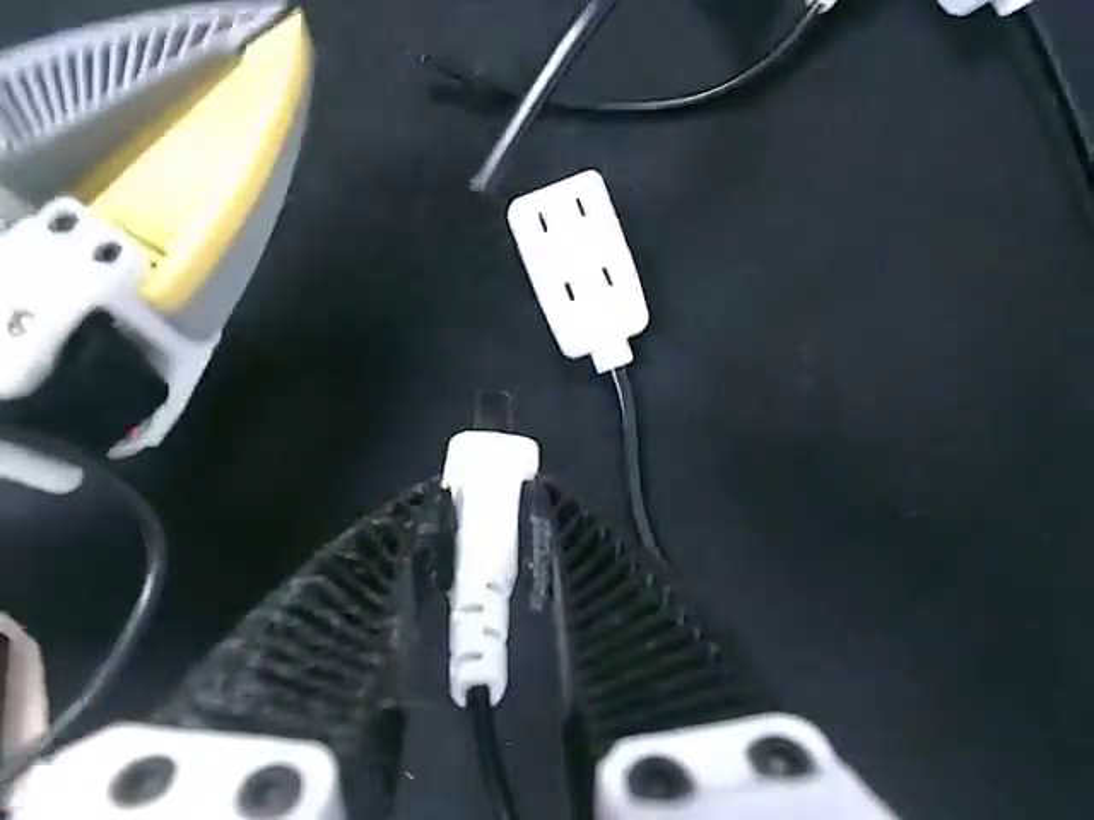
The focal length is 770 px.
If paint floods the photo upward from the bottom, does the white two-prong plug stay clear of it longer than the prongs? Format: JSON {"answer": "no"}
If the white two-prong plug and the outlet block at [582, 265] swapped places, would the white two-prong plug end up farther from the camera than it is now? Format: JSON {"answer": "yes"}
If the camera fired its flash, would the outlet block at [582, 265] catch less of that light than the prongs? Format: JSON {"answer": "yes"}
